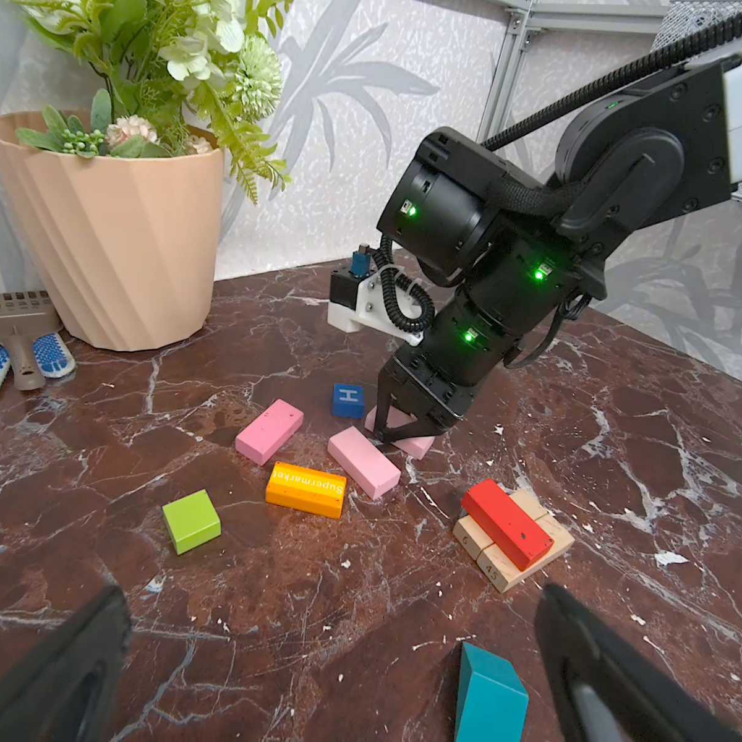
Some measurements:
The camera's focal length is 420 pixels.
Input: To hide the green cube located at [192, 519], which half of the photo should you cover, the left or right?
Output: left
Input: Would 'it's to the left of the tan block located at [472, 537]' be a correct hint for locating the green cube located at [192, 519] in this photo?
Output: yes
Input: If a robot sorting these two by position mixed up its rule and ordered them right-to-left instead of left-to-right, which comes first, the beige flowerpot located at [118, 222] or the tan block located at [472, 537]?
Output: the tan block
